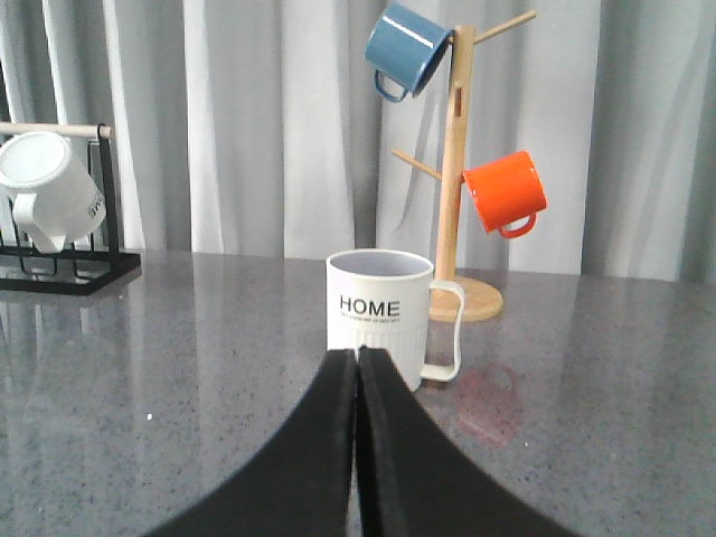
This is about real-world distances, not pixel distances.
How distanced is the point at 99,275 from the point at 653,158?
0.69m

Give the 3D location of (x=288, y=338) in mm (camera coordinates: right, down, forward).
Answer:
(-63, 78, 520)

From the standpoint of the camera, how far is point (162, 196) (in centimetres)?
81.9

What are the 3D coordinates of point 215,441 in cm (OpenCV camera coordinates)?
(-9.0, 12.1, 36.0)

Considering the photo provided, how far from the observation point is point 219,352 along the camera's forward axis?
1.595ft

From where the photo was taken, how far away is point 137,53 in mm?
747

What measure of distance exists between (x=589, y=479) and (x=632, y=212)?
0.49 m

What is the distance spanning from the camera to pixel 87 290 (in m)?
0.62

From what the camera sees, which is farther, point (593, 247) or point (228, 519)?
point (593, 247)

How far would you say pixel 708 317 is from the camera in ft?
2.00

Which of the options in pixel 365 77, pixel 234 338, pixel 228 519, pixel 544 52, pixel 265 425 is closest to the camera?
pixel 228 519

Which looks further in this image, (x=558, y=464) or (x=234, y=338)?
(x=234, y=338)

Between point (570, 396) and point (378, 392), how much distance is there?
0.38 meters

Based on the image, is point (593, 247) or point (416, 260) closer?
point (416, 260)

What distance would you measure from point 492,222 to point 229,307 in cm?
29.2

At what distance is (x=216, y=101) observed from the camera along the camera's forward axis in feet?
2.43

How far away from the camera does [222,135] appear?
75.9cm

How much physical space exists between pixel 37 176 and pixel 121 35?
0.27 m

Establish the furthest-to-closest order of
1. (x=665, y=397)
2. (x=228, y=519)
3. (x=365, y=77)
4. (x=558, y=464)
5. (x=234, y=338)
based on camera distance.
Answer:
(x=365, y=77)
(x=234, y=338)
(x=665, y=397)
(x=558, y=464)
(x=228, y=519)

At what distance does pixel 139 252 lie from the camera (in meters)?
0.80

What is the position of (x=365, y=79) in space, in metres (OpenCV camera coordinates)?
(0.015, -0.236, 0.743)

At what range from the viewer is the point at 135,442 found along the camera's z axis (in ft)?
1.17

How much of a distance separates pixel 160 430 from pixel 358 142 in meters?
0.50
